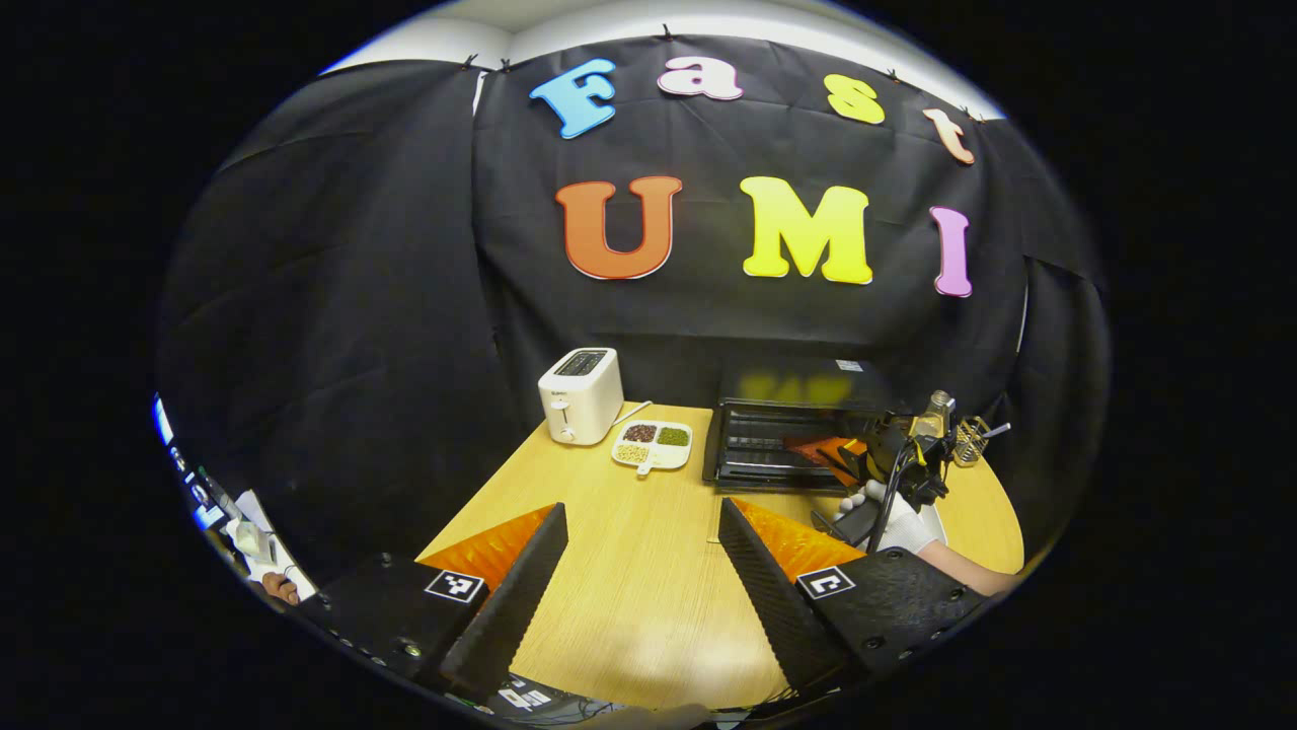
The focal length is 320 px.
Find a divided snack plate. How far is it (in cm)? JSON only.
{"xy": [641, 432], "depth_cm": 65.0}
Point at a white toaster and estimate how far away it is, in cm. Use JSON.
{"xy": [579, 386], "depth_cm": 57.7}
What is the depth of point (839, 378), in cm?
48.3
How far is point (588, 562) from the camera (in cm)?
37.9
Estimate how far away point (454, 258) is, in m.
0.637
